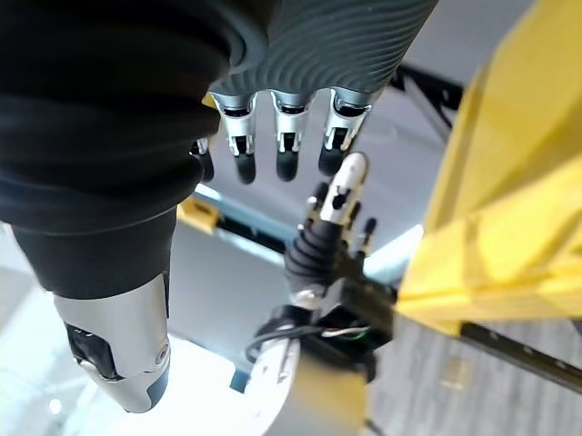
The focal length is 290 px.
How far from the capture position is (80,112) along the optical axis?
0.154 feet

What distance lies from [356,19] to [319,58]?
0.050 feet

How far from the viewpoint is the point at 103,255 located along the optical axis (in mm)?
73

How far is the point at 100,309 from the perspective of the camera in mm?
83

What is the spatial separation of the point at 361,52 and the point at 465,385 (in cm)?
128.4

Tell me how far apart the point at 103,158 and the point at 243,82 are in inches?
2.36

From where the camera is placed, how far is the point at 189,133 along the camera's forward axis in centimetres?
6.3

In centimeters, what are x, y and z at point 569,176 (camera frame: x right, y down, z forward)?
(14.5, -2.7, 14.1)

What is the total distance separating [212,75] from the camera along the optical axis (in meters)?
0.060

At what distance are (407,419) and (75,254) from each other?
137.9cm

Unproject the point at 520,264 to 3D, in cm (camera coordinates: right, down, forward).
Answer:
(12.3, 1.7, 14.5)

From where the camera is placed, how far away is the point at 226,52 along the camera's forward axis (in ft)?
0.198

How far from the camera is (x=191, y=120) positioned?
6.1 cm

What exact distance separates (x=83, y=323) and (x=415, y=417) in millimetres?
1349

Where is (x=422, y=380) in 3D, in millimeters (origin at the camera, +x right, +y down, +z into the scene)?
(576, 590, 1145)

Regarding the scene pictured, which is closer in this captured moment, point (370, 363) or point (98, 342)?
point (98, 342)

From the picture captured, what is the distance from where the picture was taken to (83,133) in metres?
0.049

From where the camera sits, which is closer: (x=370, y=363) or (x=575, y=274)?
(x=575, y=274)

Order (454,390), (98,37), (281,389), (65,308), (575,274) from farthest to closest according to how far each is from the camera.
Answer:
(454,390)
(281,389)
(575,274)
(65,308)
(98,37)

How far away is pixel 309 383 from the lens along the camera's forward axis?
0.217 meters

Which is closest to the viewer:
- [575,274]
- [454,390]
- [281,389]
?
[575,274]

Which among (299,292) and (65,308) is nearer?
(65,308)

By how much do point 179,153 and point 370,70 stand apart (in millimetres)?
72
